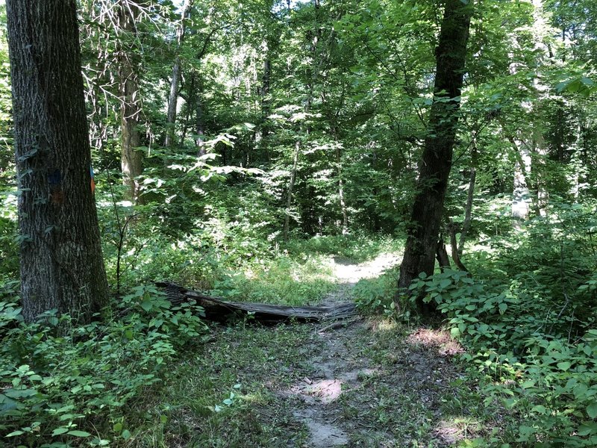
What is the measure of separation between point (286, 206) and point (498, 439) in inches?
489

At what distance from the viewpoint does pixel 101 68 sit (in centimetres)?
630

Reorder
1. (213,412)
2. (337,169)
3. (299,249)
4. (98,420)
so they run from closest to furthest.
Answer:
(98,420), (213,412), (299,249), (337,169)

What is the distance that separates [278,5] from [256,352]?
62.4ft

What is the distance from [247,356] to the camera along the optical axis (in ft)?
13.8

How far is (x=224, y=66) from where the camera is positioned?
1720cm

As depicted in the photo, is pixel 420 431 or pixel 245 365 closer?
pixel 420 431

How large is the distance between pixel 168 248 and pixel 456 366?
549 centimetres

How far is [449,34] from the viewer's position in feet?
15.6

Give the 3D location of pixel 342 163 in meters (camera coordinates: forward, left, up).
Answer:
(15.98, -2.03, 2.83)

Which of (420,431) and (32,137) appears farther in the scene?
(32,137)

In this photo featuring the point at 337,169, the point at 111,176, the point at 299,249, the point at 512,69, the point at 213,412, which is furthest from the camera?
the point at 337,169

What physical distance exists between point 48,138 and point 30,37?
1005 millimetres

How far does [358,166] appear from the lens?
50.3 ft

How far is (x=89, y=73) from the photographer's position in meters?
6.41

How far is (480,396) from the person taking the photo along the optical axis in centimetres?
317

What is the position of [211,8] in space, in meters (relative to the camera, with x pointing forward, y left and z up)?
(14.70, 3.72, 9.22)

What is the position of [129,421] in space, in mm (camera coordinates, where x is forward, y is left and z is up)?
(2572, 1267, -1479)

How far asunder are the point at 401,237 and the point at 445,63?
254 cm

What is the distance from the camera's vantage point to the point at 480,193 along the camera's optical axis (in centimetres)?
1069

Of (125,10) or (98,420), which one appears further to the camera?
(125,10)

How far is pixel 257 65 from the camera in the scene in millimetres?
16922

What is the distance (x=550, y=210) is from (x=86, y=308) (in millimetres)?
5748
